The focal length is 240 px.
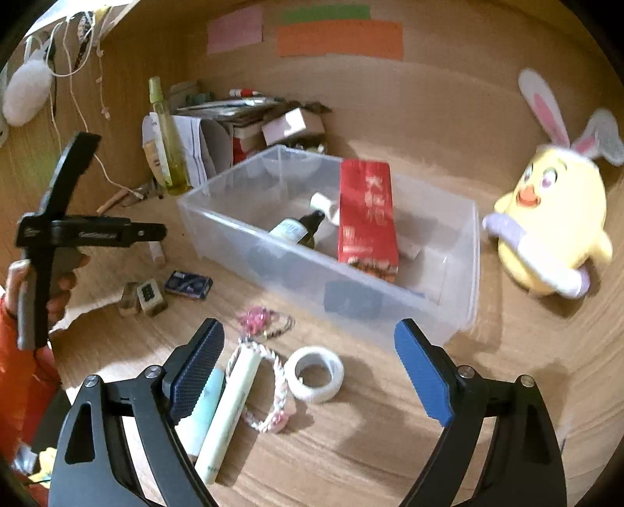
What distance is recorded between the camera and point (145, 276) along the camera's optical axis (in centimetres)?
23.8

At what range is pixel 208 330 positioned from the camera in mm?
95

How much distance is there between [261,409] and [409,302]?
0.12 m

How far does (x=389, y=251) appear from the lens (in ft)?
0.69

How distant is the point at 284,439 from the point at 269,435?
0.01 m

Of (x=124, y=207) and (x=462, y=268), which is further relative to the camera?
(x=124, y=207)

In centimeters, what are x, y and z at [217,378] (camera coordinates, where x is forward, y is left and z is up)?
(15.2, 6.7, -8.9)

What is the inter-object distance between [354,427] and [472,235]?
7.04 inches

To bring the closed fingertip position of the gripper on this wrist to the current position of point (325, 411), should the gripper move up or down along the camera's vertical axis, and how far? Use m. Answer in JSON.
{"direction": "down", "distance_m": 0.071}

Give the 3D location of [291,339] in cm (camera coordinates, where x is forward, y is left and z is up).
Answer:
(18.9, 1.3, -6.7)

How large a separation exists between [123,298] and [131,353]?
6.6cm

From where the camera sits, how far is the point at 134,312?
0.643 feet

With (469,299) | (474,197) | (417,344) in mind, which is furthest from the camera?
(474,197)

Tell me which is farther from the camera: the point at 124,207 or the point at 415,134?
the point at 124,207

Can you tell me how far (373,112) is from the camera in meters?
0.31

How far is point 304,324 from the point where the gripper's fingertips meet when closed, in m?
0.07

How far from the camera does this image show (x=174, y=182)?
1.200 ft

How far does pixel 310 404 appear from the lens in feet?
0.49

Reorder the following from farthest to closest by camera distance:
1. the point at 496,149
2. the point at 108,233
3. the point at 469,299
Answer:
the point at 496,149, the point at 108,233, the point at 469,299

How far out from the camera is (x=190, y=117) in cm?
27.7

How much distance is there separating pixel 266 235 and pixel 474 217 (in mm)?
189

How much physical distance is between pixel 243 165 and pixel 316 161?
9.0 centimetres

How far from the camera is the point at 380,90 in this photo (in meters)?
0.28

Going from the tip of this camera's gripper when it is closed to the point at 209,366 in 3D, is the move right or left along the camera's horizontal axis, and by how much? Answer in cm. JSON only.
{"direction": "left", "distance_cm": 4.2}

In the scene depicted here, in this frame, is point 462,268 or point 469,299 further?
point 462,268

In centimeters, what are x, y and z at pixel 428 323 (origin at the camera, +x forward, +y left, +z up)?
(12.8, -7.2, -3.9)

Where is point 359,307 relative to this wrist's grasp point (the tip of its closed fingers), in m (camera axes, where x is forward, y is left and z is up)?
(0.028, -0.033, 0.003)
